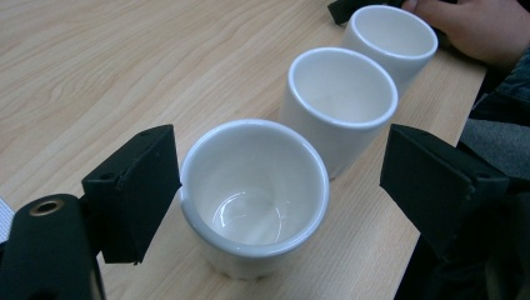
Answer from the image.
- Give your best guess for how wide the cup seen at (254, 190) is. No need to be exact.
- 61 mm
